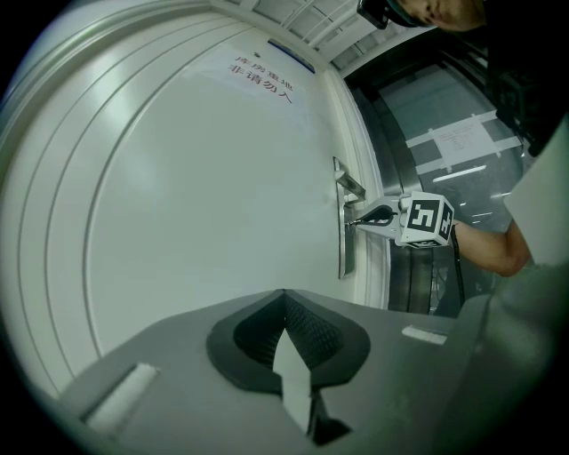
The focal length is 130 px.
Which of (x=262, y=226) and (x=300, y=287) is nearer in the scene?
(x=262, y=226)

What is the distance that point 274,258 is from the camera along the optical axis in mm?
206

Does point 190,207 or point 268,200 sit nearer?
point 190,207

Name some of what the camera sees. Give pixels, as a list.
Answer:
- paper notice (460, 139)
- glass (427, 98)

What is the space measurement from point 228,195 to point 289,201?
0.345ft

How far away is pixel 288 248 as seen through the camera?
223mm

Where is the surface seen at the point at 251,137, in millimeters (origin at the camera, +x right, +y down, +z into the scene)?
(-61, -155, 207)

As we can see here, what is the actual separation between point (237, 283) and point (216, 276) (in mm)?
31

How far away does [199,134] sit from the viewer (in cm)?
15.6

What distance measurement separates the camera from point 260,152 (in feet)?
0.70

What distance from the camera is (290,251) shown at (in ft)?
0.74

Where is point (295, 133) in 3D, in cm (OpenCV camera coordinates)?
(2.3, -21.3, 27.5)

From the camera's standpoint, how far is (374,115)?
625 mm

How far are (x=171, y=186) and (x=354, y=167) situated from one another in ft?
1.56

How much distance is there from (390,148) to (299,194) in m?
0.79

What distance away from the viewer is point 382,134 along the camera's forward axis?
588mm

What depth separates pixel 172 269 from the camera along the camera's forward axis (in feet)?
0.41

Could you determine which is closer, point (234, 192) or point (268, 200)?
point (234, 192)
